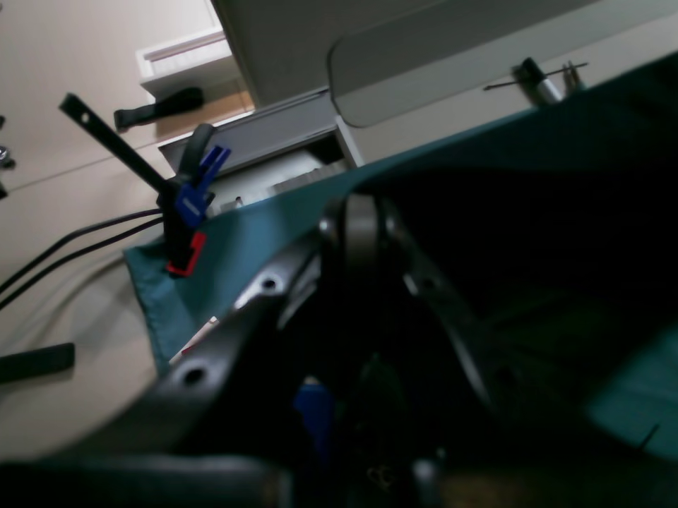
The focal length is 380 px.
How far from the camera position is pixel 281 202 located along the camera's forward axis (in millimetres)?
498

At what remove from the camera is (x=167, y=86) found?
0.537m

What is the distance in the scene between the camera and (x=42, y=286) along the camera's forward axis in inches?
19.28

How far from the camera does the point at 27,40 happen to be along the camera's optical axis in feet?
2.021

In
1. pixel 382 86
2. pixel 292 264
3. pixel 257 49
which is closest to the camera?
pixel 292 264

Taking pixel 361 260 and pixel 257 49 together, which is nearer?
pixel 361 260

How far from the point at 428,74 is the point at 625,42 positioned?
294 millimetres

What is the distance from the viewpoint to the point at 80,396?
44.5 centimetres

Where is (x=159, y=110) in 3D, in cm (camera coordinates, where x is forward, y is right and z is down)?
(54.3, -24.8, -19.9)

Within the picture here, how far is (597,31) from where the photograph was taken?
545 millimetres

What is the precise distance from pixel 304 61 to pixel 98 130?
24.7cm

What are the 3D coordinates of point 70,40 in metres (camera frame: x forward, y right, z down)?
(0.610, -0.414, -0.330)

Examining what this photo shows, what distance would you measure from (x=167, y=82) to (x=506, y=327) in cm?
53.7

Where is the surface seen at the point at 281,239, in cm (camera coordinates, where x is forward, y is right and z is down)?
(48.3, -7.1, -1.8)

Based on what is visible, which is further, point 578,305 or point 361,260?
point 578,305

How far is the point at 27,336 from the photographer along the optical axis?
0.471 meters

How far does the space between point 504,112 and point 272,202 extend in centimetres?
33.7

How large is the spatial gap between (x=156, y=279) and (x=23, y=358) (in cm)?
17.0

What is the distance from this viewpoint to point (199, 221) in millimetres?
459

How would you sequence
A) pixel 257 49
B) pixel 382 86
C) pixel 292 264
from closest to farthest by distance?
pixel 292 264, pixel 257 49, pixel 382 86

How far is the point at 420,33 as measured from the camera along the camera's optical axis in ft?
1.576

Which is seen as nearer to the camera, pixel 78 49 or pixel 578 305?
pixel 578 305

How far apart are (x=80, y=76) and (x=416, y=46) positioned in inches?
19.36
